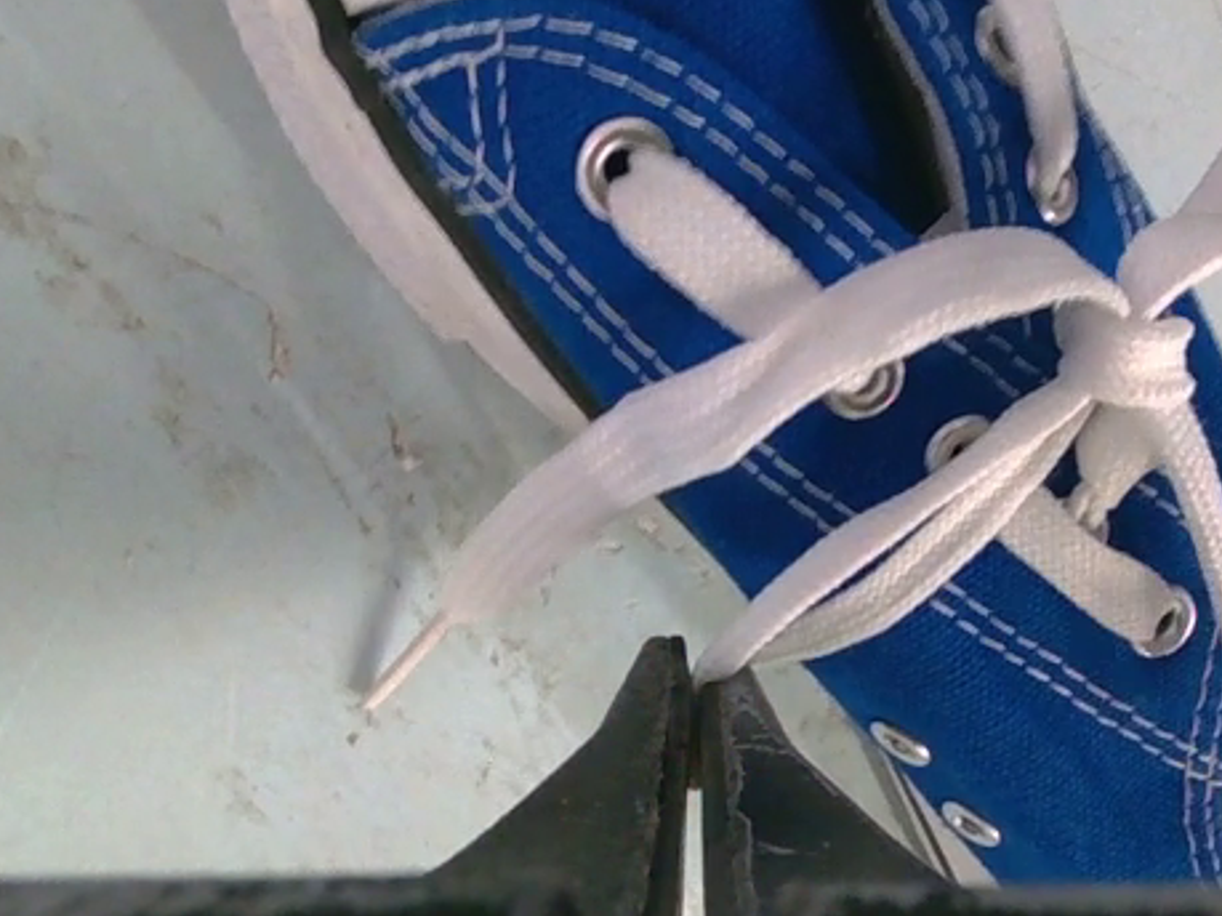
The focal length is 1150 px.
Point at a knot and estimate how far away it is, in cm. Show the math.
Position in the image: (1119, 352)
Endpoints: (1062, 352), (1187, 364)
Size in the image = sqrt((1187 - 1062)**2 + (364 - 352)**2) = 126 px
Real size ~ 1.3 cm
Distance = focal length * real size / size in the image = 1150 * 1.3 / 126 = 11.9 cm
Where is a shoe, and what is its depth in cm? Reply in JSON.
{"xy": [720, 171], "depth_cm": 11.3}
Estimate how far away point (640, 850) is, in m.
0.081
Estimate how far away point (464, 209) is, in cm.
11.8
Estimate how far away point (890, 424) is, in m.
0.126
